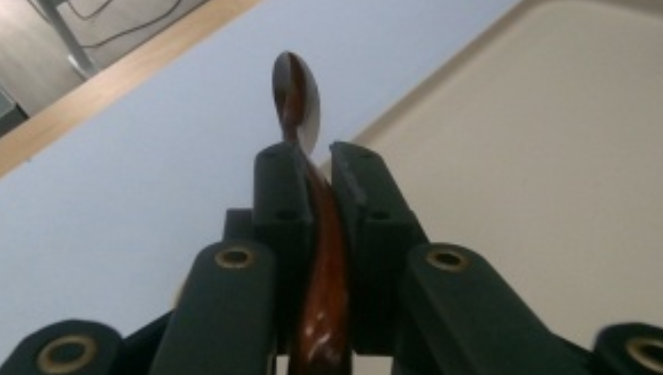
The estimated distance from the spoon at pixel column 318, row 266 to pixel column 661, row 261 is 0.223m.
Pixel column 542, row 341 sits 0.063m from the camera.
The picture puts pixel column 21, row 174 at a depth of 0.387m.
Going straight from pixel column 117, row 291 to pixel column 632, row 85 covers 0.340m.
